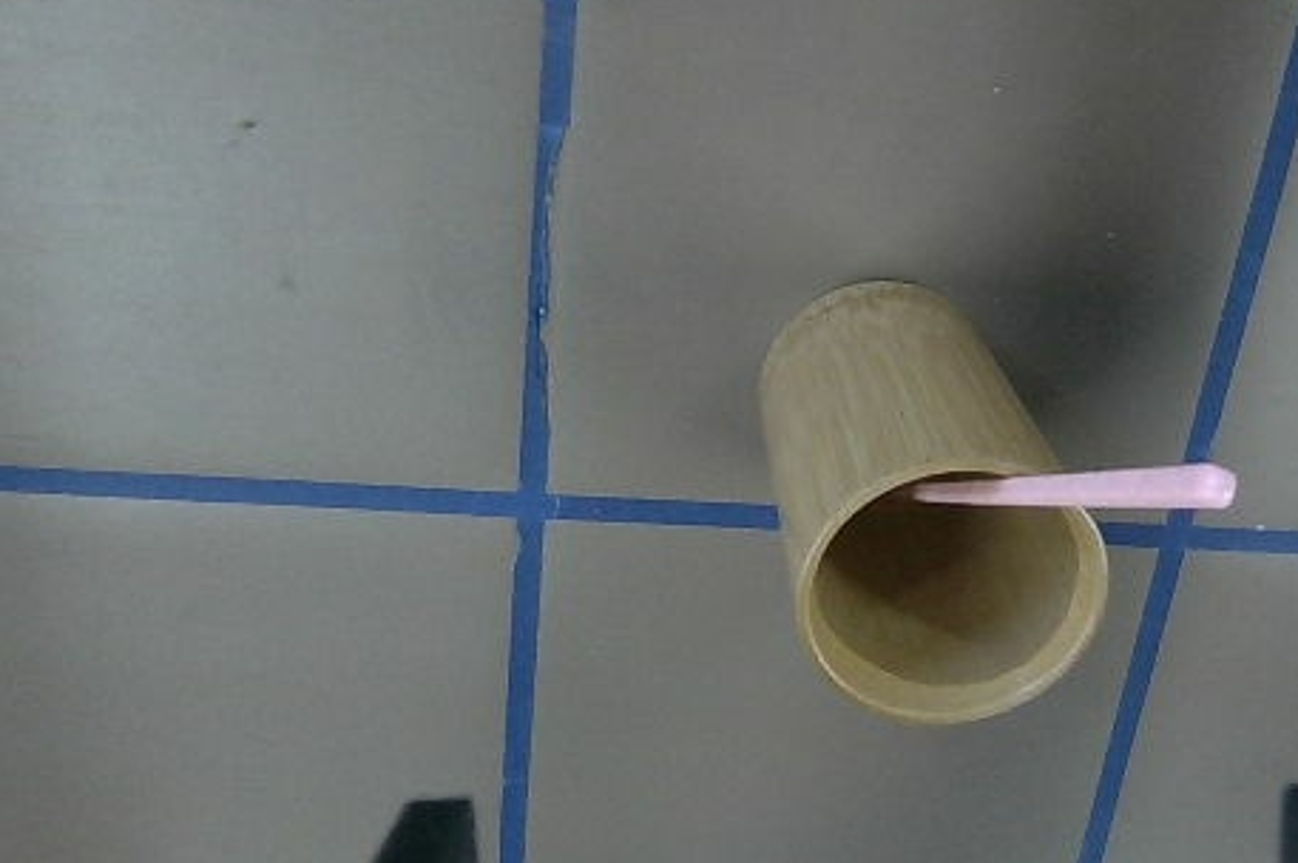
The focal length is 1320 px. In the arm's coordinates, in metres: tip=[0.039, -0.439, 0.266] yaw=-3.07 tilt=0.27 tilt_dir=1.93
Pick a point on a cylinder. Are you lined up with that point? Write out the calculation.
Cylinder: pixel (941, 611)
Where the gripper would land: (741, 212)
Gap right in the picture ≈ 0.050 m
Gap up in the picture ≈ -0.099 m
Picture right, in the arm's axes = (cos(yaw), sin(yaw)) = (cos(-3.07), sin(-3.07)) = (-0.997, -0.072)
Picture up, in the arm's axes = (-sin(yaw), cos(yaw)) = (0.072, -0.997)
Move = gap right × picture right + gap up × picture up = 0.050 × (-0.997, -0.072) + (-0.099) × (0.072, -0.997) = (-0.057, 0.095) m
Goal = tip + move = (0.039, -0.439) + (-0.057, 0.095) = (-0.018, -0.344) m
Length of the move = √((-0.057)² + 0.095²) = 0.111 m
Lined up (within 0.02 m)? 0.111 ≥ 0.02, so no
